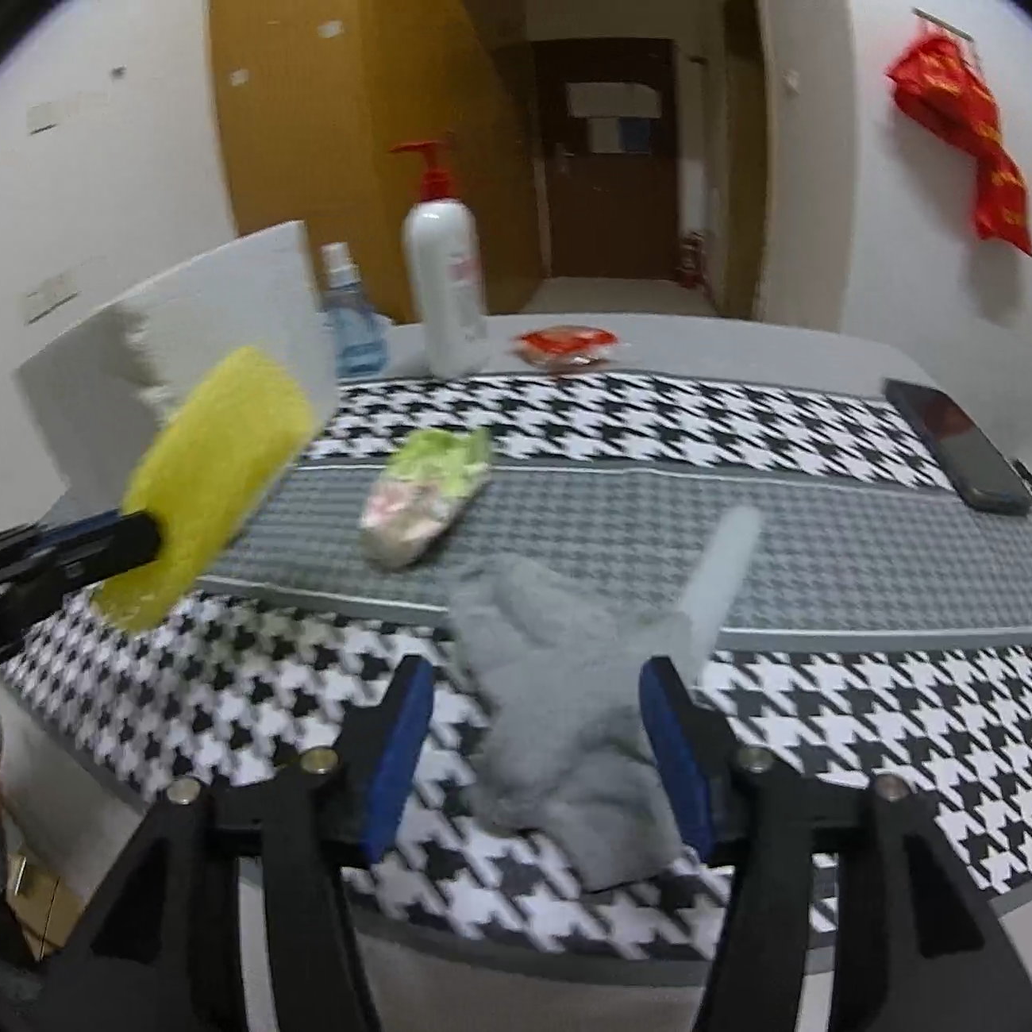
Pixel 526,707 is 23 mm above the tabletop.
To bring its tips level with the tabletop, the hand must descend 45 mm.
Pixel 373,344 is 24 mm above the tabletop.
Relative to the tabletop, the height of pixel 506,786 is 17 mm.
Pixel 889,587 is 0 mm above the tabletop.
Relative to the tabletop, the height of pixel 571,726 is 24 mm.
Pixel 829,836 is 78 mm above the tabletop.
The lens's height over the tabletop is 160 mm.
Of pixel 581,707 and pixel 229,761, pixel 229,761 is lower.
